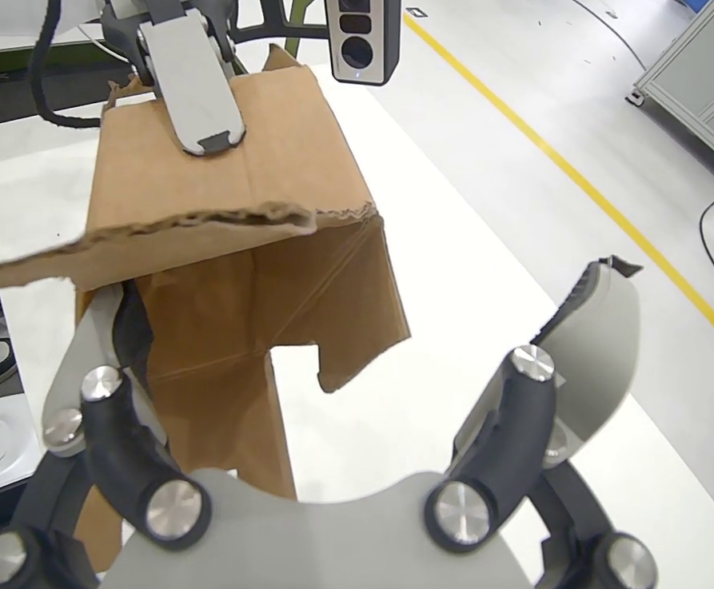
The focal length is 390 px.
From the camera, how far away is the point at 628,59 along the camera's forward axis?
3.128 m

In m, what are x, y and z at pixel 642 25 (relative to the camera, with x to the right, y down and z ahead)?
(2.987, -2.762, 3.696)

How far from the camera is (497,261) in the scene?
0.564m

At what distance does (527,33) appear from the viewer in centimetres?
275.3

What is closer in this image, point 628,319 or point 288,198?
point 628,319

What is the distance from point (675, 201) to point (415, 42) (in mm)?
1768

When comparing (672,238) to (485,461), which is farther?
(672,238)

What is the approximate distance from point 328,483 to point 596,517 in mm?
339

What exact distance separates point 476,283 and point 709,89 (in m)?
3.132

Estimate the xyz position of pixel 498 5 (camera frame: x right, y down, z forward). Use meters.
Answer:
(1.149, -2.328, 2.885)

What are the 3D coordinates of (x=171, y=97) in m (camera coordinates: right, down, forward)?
(-0.061, -0.063, 0.114)

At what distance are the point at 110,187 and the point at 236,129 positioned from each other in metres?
0.042

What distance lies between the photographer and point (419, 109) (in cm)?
185.9

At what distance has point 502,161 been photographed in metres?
1.847

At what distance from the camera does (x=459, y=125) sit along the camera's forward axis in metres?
1.894

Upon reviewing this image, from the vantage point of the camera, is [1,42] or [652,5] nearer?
[1,42]

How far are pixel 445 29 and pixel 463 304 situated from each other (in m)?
2.639

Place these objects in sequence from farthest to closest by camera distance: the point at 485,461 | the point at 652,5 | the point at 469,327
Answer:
the point at 652,5, the point at 469,327, the point at 485,461

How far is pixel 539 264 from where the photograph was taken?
61.69 inches

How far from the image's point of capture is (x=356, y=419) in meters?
0.413

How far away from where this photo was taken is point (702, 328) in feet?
5.526

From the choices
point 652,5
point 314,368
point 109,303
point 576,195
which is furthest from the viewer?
point 652,5

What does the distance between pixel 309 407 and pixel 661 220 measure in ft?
7.689
